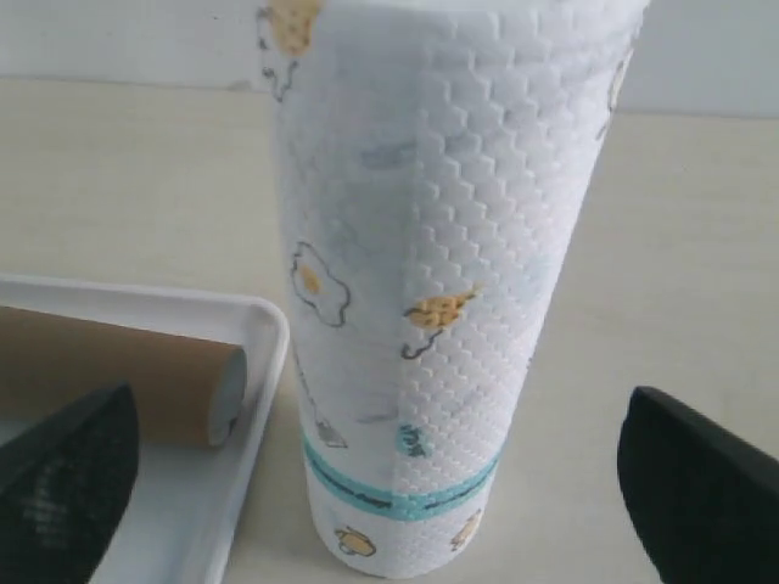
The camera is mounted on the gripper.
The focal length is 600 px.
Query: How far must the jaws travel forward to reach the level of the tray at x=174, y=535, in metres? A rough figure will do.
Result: 0.11 m or so.
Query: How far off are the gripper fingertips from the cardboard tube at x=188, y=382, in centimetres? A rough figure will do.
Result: Looks like 18 cm.
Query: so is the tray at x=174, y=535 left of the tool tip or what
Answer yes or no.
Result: Yes
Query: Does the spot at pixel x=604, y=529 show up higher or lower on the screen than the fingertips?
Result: The spot at pixel x=604, y=529 is lower in the picture.
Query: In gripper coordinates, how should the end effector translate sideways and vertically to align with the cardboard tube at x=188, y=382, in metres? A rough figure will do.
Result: Shift 0.09 m to the left and 0.07 m down.
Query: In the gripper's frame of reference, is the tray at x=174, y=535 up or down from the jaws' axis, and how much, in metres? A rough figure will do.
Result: In the gripper frame, the vertical correction needed to align with the tray at x=174, y=535 is 0.14 m down.
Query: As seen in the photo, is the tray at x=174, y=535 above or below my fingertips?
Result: The tray at x=174, y=535 appears below the fingertips in the photo.
